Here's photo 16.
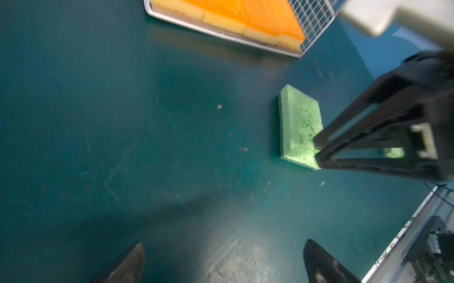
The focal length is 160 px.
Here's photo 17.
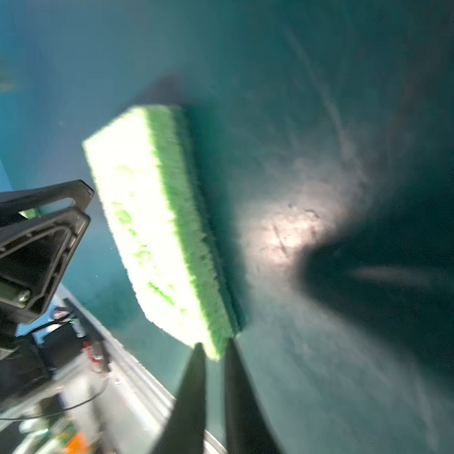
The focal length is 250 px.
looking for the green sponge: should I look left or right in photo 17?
Left

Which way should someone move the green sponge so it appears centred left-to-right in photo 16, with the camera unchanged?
Left

